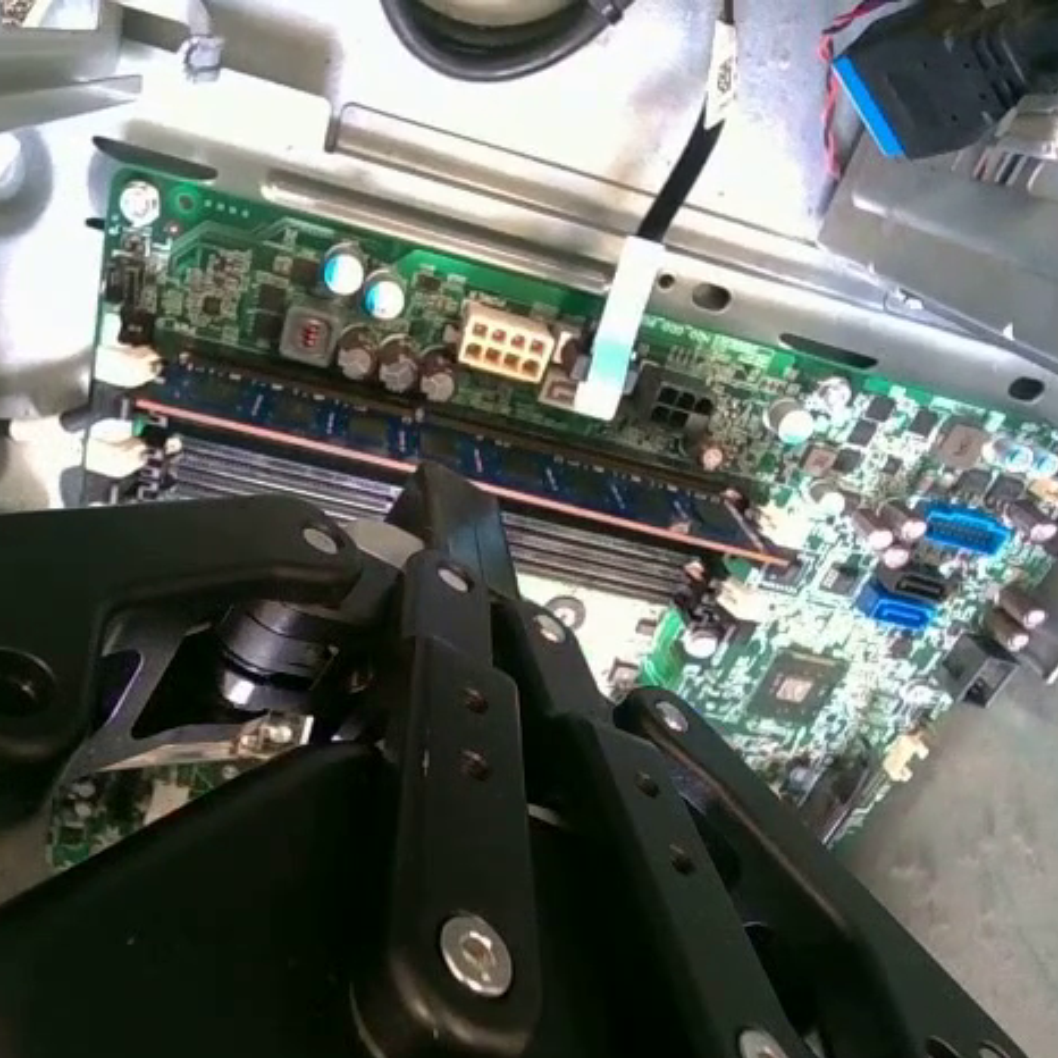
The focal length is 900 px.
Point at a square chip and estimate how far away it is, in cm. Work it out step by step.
Position in the image: (802, 679)
Edge pixels: (780, 718), (816, 654)
Span in pixels = sqrt((816 - 780)^2 + (718 - 654)^2) = 73 px
True span ≈ 2.1 cm
Depth = focal length * true span / span in pixels = 900 * 2.1 / 73 = 25.9 cm
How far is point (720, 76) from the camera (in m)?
0.164
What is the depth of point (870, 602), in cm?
23.0
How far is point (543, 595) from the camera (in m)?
0.231
